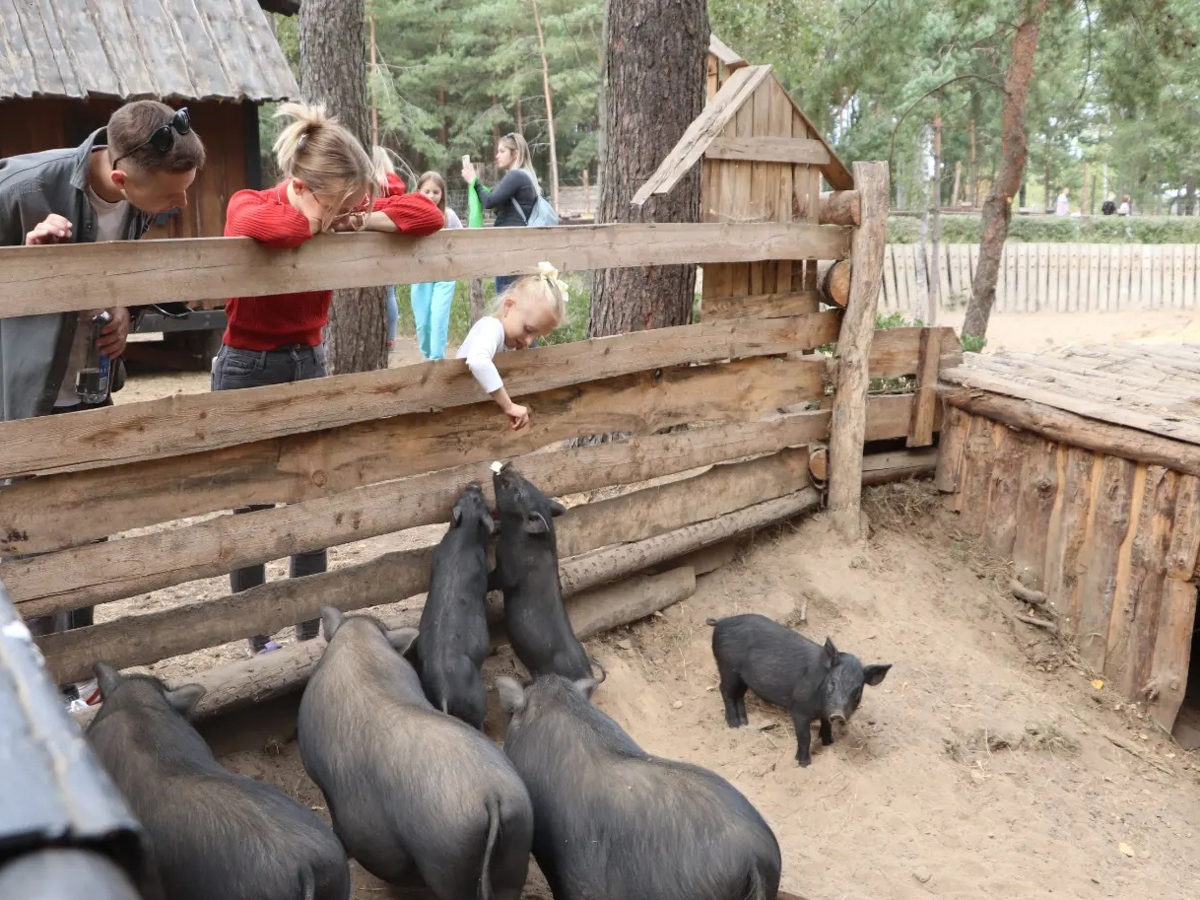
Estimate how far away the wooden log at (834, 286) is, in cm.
625.4
